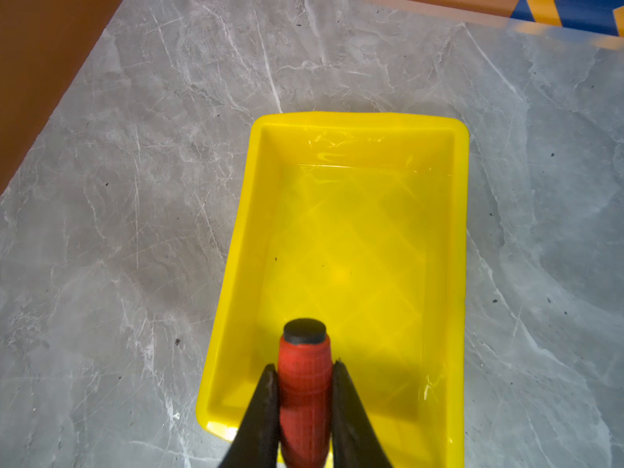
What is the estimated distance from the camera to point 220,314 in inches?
8.05

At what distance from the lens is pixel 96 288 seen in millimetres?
320

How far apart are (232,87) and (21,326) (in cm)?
39.2

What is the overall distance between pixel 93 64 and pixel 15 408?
461 mm

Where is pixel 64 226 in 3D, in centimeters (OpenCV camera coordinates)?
(-33.6, -1.0, 35.0)

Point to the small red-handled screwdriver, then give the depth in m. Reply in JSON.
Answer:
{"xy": [305, 356], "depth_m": 0.077}

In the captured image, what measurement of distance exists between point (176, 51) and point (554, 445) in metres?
0.597

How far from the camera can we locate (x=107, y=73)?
0.402 m

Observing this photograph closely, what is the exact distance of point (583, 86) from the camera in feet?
0.881

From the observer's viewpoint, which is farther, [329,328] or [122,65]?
[122,65]

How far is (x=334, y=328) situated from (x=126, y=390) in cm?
23.6

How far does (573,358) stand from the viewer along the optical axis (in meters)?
0.223

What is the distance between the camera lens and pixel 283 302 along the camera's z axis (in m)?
0.270

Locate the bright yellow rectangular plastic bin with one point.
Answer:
(361, 117)

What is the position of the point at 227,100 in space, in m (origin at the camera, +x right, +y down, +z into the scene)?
(-0.114, -0.169, 0.347)

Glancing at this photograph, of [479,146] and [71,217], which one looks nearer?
[479,146]

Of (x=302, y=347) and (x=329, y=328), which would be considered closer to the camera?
(x=302, y=347)

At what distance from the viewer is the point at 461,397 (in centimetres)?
16.7

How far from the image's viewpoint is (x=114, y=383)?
289 millimetres
